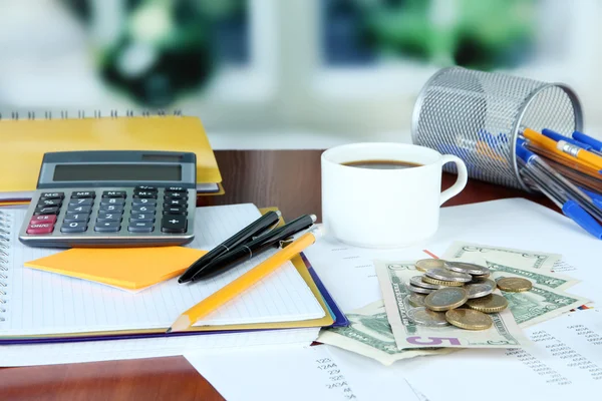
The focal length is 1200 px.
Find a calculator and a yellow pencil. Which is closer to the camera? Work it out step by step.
Calculator: at (113, 198), depth ≈ 76.6 cm
Yellow pencil: at (244, 282), depth ≈ 65.0 cm
Compare the depths: 65.0 < 76.6
Closer to the camera: yellow pencil
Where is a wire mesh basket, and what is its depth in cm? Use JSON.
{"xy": [490, 119], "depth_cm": 87.5}
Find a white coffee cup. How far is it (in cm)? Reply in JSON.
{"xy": [384, 193], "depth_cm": 73.9}
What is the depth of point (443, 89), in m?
0.92
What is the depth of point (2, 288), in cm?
65.7
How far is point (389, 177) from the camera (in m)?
0.74
